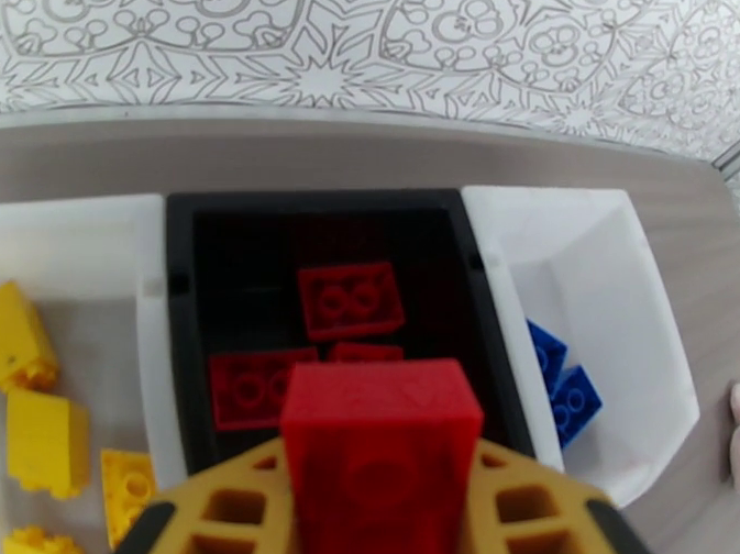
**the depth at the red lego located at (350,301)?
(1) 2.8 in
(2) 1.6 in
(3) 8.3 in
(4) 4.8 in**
3

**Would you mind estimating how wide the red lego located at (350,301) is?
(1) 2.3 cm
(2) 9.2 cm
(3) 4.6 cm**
3

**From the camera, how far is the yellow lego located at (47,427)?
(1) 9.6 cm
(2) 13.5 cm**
2

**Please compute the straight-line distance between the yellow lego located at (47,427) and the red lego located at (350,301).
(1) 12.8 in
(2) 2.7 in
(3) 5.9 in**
3

